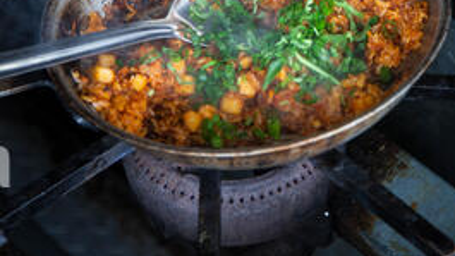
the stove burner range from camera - 77 cm.
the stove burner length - 12 cm.
